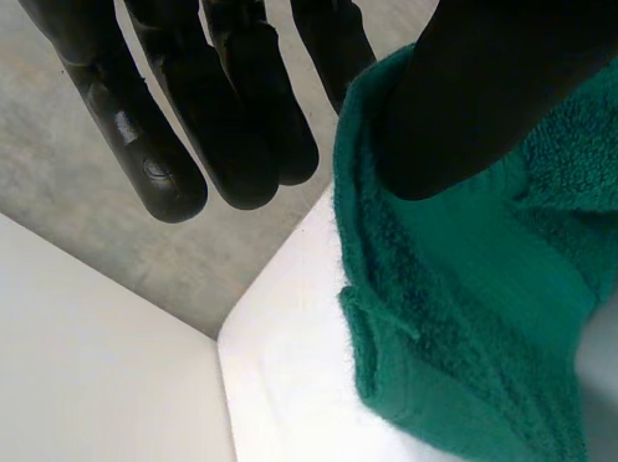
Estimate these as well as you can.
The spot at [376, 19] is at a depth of 68.0cm.
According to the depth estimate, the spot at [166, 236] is 69.4cm from the camera.
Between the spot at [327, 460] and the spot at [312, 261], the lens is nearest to the spot at [327, 460].
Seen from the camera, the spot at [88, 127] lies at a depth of 62.6cm.
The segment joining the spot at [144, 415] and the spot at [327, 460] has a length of 18.6cm.
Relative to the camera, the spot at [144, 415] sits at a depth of 47.6cm.
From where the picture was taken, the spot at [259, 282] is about 72.4cm away.
